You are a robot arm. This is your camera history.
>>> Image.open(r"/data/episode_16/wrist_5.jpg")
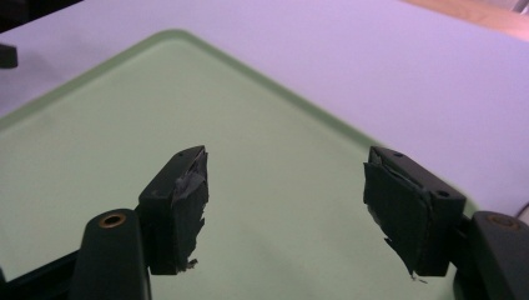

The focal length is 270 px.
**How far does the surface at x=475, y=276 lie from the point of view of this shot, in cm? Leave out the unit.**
6.0

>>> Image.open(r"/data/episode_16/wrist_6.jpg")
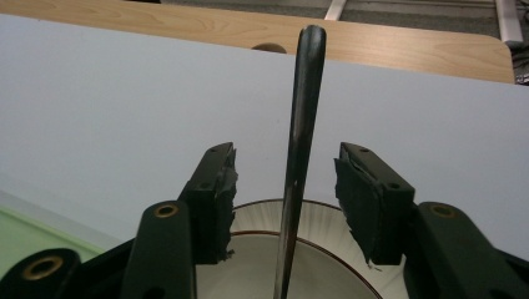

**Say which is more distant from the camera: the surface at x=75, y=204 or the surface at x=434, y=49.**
surface at x=434, y=49

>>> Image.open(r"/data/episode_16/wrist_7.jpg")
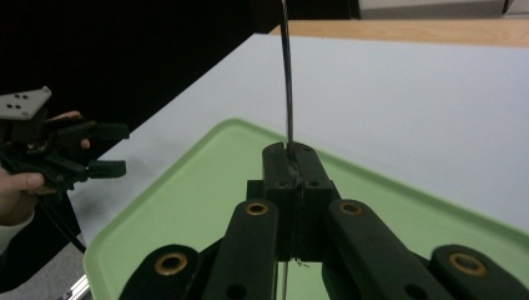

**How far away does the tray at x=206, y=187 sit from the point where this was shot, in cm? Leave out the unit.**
34.6

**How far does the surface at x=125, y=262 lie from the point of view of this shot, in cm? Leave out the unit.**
31.4

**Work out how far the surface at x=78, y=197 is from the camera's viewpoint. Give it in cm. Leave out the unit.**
44.8

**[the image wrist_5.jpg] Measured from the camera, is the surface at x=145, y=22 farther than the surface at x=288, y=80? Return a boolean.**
True

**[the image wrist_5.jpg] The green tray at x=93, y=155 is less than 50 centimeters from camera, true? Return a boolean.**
True

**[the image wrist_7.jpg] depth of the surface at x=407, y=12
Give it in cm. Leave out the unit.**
159.5

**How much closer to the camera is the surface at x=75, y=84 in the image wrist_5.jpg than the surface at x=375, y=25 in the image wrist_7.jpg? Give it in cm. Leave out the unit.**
20.2

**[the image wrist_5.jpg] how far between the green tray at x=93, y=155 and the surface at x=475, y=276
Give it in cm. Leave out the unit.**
27.7

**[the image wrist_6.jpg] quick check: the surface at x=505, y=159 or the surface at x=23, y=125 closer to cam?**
surface at x=505, y=159

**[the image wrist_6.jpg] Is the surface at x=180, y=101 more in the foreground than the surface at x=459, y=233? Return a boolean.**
False

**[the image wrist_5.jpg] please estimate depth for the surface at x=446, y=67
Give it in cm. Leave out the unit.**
28.0

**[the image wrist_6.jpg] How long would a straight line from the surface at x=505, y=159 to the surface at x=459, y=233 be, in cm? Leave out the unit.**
19.2

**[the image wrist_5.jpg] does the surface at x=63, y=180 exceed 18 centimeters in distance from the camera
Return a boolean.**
True

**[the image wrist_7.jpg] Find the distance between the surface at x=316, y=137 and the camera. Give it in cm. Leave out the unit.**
33.5

